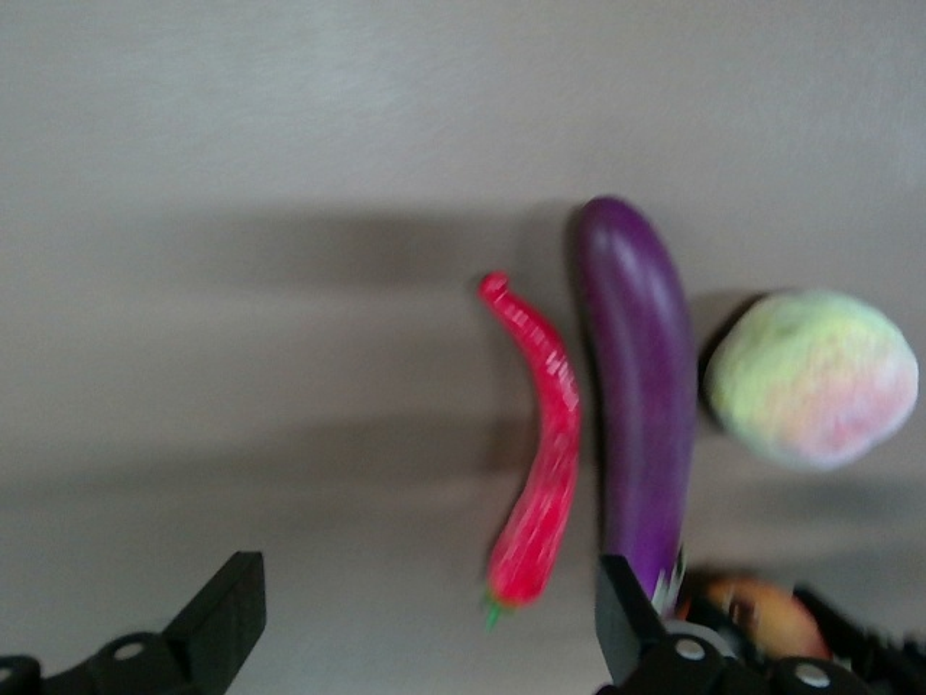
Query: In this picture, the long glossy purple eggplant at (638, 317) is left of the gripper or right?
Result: Right.
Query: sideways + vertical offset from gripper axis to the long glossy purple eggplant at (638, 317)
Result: Right by 7.9 centimeters; up by 7.1 centimeters.
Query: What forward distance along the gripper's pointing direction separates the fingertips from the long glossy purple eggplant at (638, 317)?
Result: ~6.6 centimeters.
